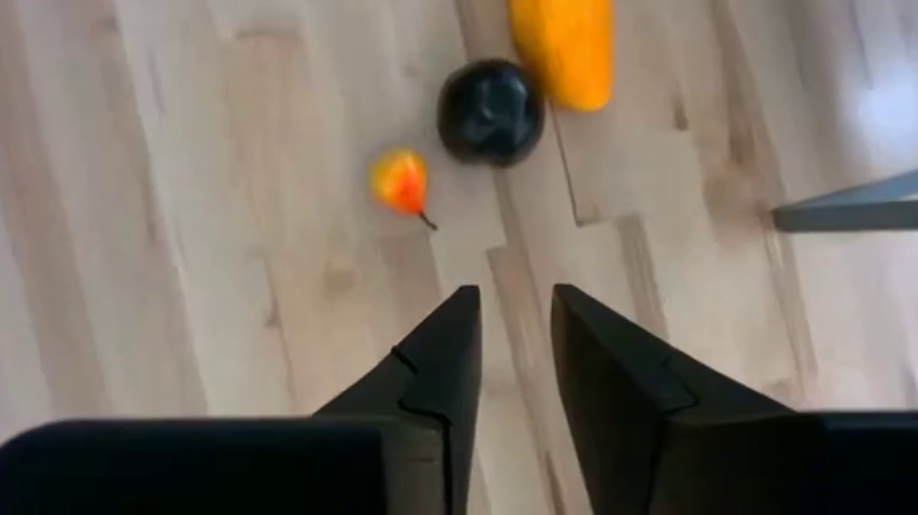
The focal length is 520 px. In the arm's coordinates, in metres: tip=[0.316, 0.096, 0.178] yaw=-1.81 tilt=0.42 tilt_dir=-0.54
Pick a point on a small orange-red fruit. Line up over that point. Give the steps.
Small orange-red fruit: at (399, 181)
Going straight down, the gripper lands at: (453, 272)
Error right in the picture ~ -0.030 m
Error up in the picture ~ 0.048 m
Picture right, in the arm's axes = (cos(yaw), sin(yaw)) = (cos(-1.81), sin(-1.81)) = (-0.237, -0.972)
Picture up, in the arm's axes = (-sin(yaw), cos(yaw)) = (0.972, -0.237)
Move = error right * picture right + error up * picture up = -0.030 * (-0.237, -0.972) + 0.048 * (0.972, -0.237) = (0.054, 0.018) m
Goal = tip + move = (0.316, 0.096) + (0.054, 0.018) = (0.370, 0.114) m
Distance to move = sqrt(0.054**2 + 0.018**2) = 0.057 m
Already lined up (within 0.02 m)? 0.057 >= 0.02, so no
